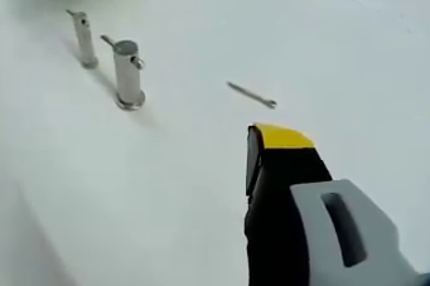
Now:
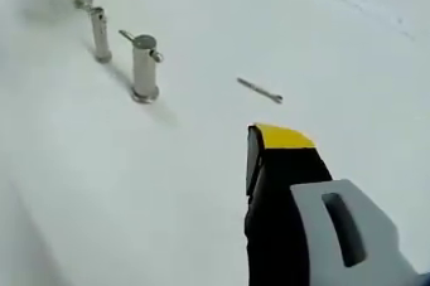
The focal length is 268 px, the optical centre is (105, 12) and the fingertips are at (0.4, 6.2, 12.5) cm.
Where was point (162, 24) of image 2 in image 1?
[151, 27]
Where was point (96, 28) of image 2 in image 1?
[79, 33]
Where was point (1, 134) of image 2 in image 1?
[1, 135]
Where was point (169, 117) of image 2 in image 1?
[157, 123]
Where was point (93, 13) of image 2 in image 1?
[76, 17]
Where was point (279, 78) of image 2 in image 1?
[273, 80]
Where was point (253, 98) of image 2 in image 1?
[244, 103]
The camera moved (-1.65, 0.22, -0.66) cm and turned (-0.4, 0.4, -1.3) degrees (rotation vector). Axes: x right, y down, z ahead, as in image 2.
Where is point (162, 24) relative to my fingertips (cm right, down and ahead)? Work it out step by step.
In image 1: (151, 27)
Lens distortion: small
Without the rotation = (151, 27) rotated by (0.4, -0.4, 1.3) degrees = (149, 26)
Shift in x = 149 − 162 = -13 px
Pixels from centre = 149 − 105 = 44 px
Depth = (focal length × move right − pixels from centre × move ahead) / shift = (268 × (-1.65) − 44 × (-0.66)) / (-13) = (-442.2 − (-29.04)) / (-13) = -413.16 / (-13) = 31.8 cm
Right of the camera ≈ 6.9 cm
Down from the camera ≈ 1.5 cm
From the fingertips = (right, down, depth) − fingertips = (6.9, 1.5, 31.8) − (0.4, 6.2, 12.5) = (6.5, -4.7, 19.3) cm
Between the fingers? no
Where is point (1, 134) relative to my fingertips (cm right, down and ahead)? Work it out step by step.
In image 1: (1, 135)
Lens distortion: too large to triangulate
Depth by eye ≈ 21.5 cm
Right of the camera ≈ -9.5 cm
Down from the camera ≈ 11.3 cm
From the fingertips = (right, down, depth) − fingertips = (-9.5, 11.3, 21.5) − (0.4, 6.2, 12.5) = (-9.9, 5.1, 9.0) cm
Between the fingers? no
